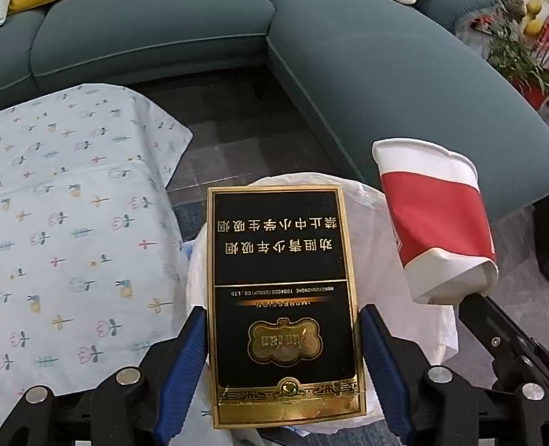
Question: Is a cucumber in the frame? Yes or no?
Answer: no

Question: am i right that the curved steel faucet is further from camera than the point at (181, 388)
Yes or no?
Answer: no curved steel faucet visible

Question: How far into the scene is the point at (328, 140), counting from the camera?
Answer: about 692 mm

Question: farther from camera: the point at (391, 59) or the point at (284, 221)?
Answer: the point at (391, 59)

